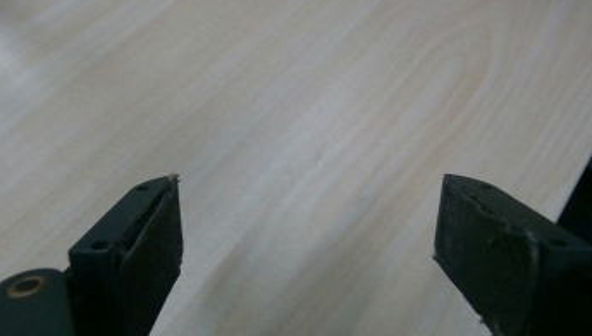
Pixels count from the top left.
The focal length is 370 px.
Can you tell if the spot at pixel x=529, y=248 is closer to the camera than the spot at pixel x=174, y=111?
a: Yes b: No
Answer: a: Yes
Could you work out the distance between the spot at pixel x=259, y=7 and the spot at pixel x=190, y=211?
a: 0.058 metres b: 0.107 metres c: 0.200 metres d: 0.371 metres
Answer: b: 0.107 metres
How far is the spot at pixel x=534, y=124 from me, looking through this camera?
a: 0.036 metres b: 0.074 metres c: 0.310 metres d: 0.151 metres
Answer: d: 0.151 metres
Give the depth of the spot at pixel x=259, y=7 relative to the camera.
a: 0.086 metres b: 0.182 metres
Answer: b: 0.182 metres
At what distance from the camera does the spot at pixel x=155, y=216 appear?
a: 0.079 metres b: 0.154 metres c: 0.041 metres d: 0.021 metres
Answer: a: 0.079 metres
